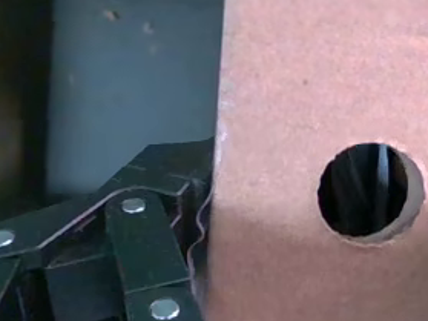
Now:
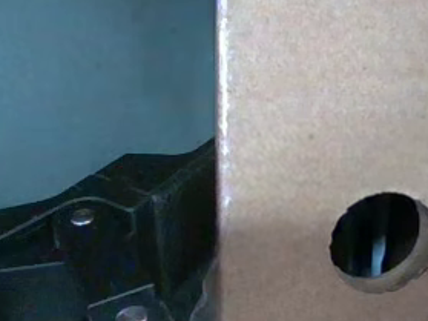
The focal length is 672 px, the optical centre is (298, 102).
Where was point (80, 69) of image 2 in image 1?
[177, 114]
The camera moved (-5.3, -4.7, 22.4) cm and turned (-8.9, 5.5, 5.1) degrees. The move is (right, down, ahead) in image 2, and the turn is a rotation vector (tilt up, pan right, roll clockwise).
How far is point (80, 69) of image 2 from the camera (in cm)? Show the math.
In image 1: (177, 114)
Lens distortion: small
Corrected for the turn = (177, 114) rotated by (8.9, -5.5, -5.1) degrees = (105, 22)
Disparity in y = 22 − 69 = -47 px
Pixels from centre = 22 − 102 = -80 px
Depth = (focal length × move down − pixels from centre × move ahead) / disparity = (672 × (-4.7) − (-80) × 22.4) / (-47) = (-3158.4 − (-1792)) / (-47) = -1366.4 / (-47) = 29.1 cm
